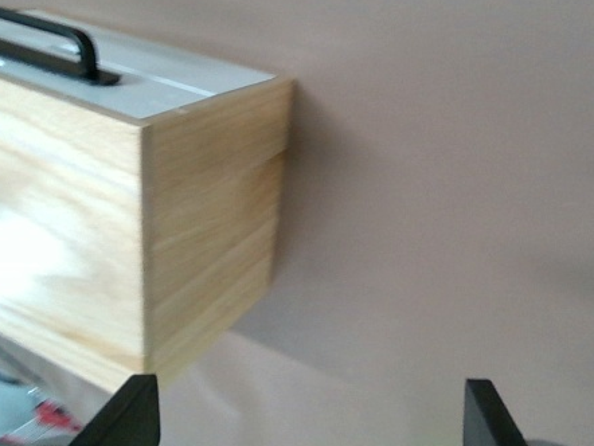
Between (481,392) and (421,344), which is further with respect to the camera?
(421,344)

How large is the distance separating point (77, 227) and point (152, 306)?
8.1 centimetres

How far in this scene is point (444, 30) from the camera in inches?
16.57

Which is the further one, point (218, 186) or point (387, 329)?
point (387, 329)

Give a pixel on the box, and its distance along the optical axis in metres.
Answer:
(79, 212), 0.396 metres

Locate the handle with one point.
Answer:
(18, 36)

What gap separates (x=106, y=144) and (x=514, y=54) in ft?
1.040

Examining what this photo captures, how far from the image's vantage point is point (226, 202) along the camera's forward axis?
1.517 feet

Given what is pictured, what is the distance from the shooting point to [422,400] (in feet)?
1.917

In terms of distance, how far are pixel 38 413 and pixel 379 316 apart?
2.454 ft

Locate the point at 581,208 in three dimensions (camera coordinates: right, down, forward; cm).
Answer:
(24.4, -1.2, 42.3)

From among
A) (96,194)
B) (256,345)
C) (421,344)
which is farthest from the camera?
(256,345)

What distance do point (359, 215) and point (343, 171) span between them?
0.161 feet

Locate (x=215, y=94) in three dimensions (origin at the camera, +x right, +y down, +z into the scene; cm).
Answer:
(-6.3, -10.2, 41.6)

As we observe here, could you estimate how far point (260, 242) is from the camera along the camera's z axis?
55.8 centimetres

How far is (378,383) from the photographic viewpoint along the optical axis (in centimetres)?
60.4

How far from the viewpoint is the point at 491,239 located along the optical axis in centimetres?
47.3

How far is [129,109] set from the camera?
36.2 cm

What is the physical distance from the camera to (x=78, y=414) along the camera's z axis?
94.5 centimetres
